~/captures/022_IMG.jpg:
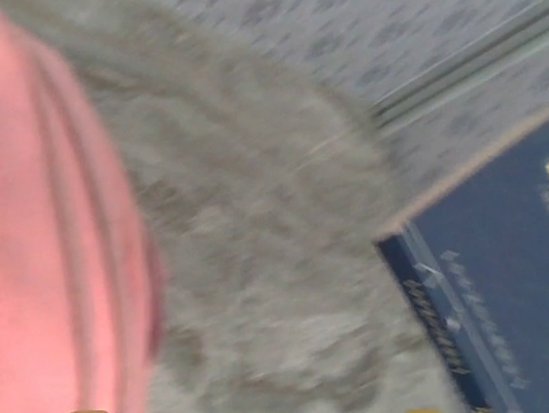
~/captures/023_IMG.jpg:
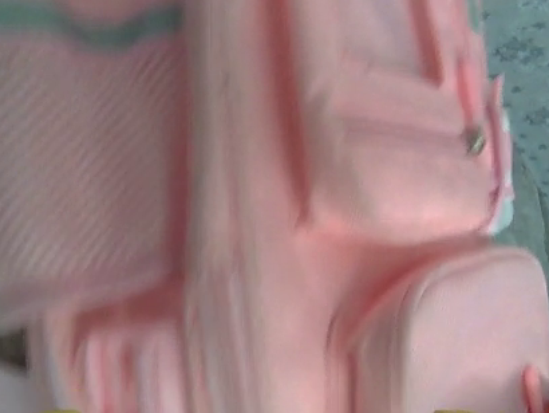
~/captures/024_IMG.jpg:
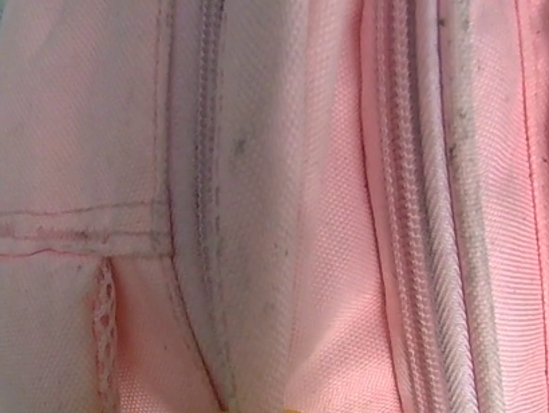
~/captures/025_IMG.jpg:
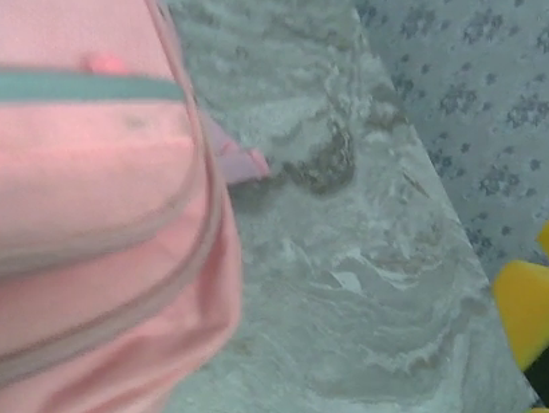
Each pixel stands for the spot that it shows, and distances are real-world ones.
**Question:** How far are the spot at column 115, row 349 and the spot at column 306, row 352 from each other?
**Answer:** 23.6 centimetres.

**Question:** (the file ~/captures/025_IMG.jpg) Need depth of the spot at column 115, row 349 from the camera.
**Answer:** 19.3 centimetres.

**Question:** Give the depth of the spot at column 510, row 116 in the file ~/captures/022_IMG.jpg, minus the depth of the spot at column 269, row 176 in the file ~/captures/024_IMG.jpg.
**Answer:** 66.7 centimetres.

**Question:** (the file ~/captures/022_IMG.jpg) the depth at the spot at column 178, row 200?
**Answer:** 46.0 centimetres.

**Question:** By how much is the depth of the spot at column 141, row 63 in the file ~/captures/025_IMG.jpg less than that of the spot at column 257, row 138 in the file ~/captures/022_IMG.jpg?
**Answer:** 36.4 centimetres.

